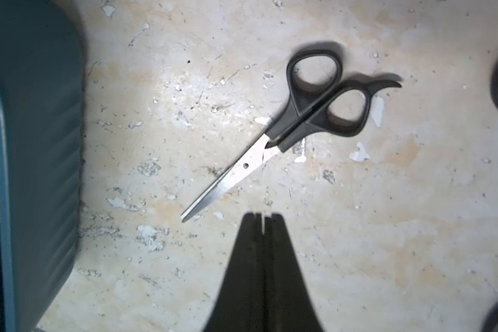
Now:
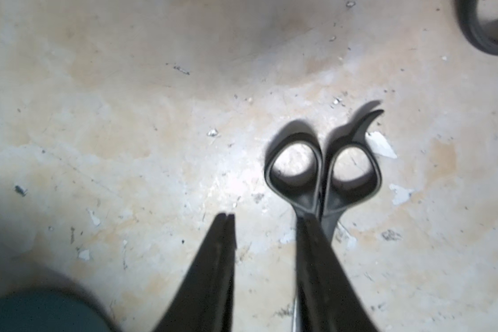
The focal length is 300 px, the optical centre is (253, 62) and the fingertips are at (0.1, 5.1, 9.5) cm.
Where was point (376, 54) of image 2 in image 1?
[427, 46]
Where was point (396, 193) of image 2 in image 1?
[357, 151]
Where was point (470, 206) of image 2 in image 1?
[394, 198]
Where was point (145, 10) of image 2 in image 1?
out of view
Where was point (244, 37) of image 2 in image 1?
out of view
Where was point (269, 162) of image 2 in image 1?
[298, 57]
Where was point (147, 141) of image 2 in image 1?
out of view
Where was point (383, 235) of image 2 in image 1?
[325, 172]
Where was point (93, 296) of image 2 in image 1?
[87, 45]
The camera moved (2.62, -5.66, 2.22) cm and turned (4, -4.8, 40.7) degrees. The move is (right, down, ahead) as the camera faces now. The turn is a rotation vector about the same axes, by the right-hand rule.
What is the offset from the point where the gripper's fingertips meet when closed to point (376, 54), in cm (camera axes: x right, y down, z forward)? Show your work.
Same point in image 1: (427, 46)
Lens distortion: small
Corrected for the turn = (427, 46) rotated by (-4, 4.8, -40.7) degrees = (409, -57)
Disparity in y = -57 - 54 = -111 px
Pixels from centre = -57 - 62 = -119 px
Depth = (focal length × move down - pixels from centre × move ahead) / disparity = (300 × (-5.66) - (-119) × 2.22) / (-111) = (-1698 - (-264.18)) / (-111) = -1433.82 / (-111) = 12.9 cm
Right of the camera = (x - centre x) × depth / focal length = (376 - 253) × 12.9 / 300 = 5.3 cm
Down from the camera = (y - centre y) × depth / focal length = (54 - 62) × 12.9 / 300 = -0.3 cm
Offset = (right, down, depth) - fingertips = (5.3, -0.3, 12.9) - (0.1, 5.1, 9.5) = (5.2, -5.4, 3.4) cm
Would closing now pinch that exact spot? no
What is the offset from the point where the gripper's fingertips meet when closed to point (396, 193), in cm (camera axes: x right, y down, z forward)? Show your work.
Same point in image 1: (357, 151)
Lens distortion: small
Corrected for the turn = (357, 151) rotated by (-4, 4.8, -40.7) degrees = (428, 72)
Disparity in y = 72 - 193 = -121 px
Pixels from centre = 72 - 62 = 10 px
Depth = (focal length × move down - pixels from centre × move ahead) / disparity = (300 × (-5.66) - 10 × 2.22) / (-121) = (-1698 - 22.2) / (-121) = -1720.2 / (-121) = 14.2 cm
Right of the camera ≈ 6.8 cm
Down from the camera ≈ 5.8 cm
Offset = (right, down, depth) - fingertips = (6.8, 5.8, 14.2) - (0.1, 5.1, 9.5) = (6.7, 0.7, 4.7) cm
Would closing now pinch that exact spot? no
